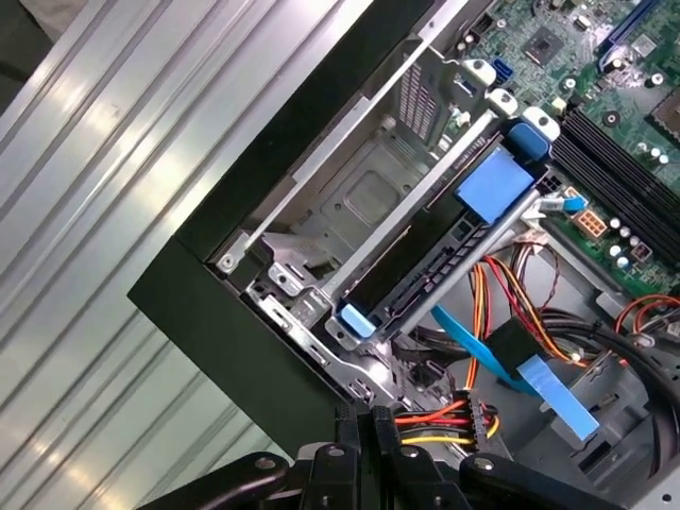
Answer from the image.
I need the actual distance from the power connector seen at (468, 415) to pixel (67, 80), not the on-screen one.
417 millimetres
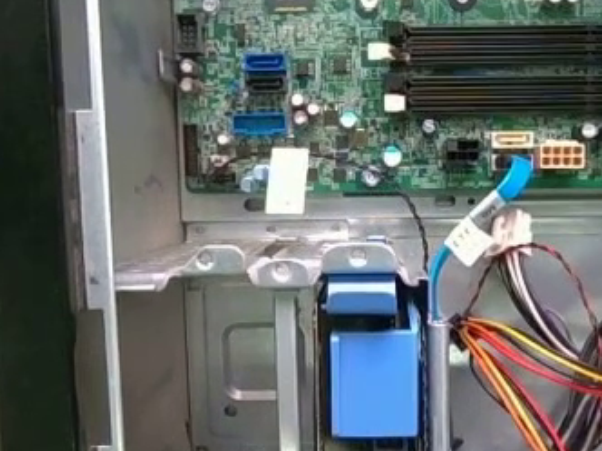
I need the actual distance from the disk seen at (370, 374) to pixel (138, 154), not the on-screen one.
138 millimetres
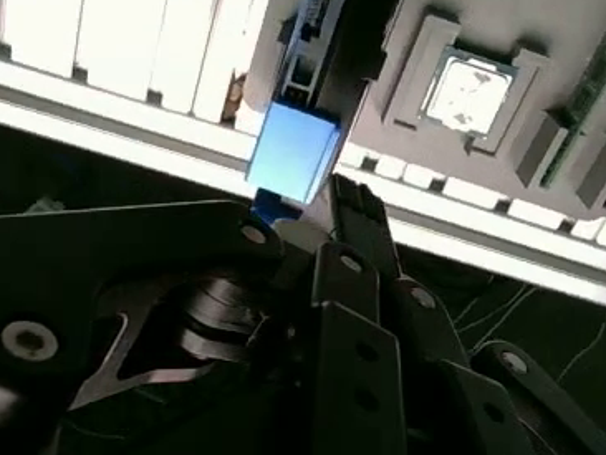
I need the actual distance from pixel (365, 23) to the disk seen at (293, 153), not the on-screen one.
39 millimetres
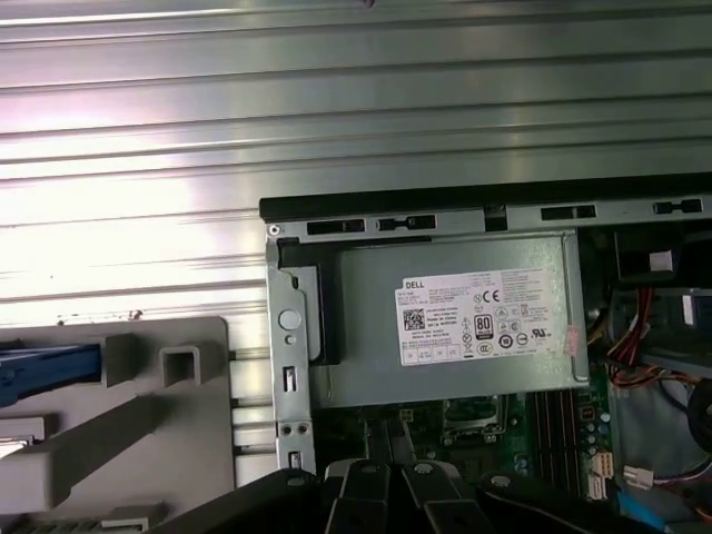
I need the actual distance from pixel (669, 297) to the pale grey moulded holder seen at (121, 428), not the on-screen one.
439 millimetres
